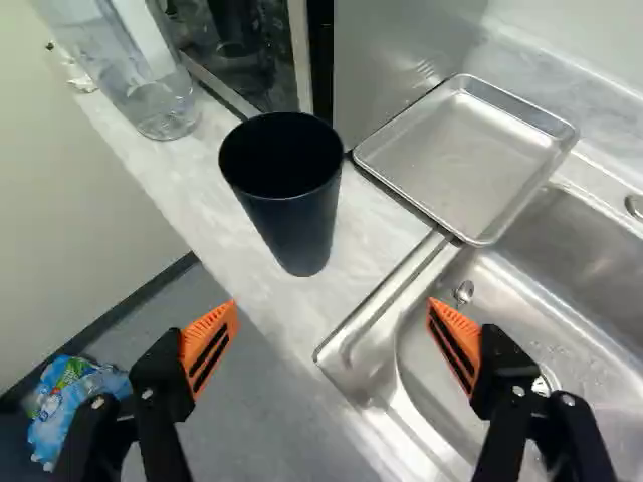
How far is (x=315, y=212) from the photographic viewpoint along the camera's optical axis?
180 mm

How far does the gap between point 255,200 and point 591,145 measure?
58.0 centimetres

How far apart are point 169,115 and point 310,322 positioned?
0.393 metres

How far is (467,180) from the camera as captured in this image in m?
0.371

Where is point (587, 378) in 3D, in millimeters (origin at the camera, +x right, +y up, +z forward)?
(485, -239, 437)

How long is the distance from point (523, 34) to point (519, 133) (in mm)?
162

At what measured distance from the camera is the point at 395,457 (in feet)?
0.758

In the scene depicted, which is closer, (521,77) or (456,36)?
(456,36)

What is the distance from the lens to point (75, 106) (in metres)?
0.613

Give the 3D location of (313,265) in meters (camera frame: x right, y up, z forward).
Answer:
(-0.019, -0.017, 0.280)

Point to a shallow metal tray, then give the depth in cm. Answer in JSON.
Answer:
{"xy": [464, 153], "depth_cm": 40.0}

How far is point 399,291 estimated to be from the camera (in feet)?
0.981

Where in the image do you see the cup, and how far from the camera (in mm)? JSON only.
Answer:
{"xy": [293, 222], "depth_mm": 180}

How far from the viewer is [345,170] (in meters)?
0.383

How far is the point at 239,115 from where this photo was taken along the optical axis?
44.1 cm

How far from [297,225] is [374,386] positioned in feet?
0.635

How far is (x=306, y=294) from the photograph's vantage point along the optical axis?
0.299 m

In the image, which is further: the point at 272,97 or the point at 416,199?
the point at 416,199

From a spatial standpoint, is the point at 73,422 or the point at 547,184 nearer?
the point at 73,422
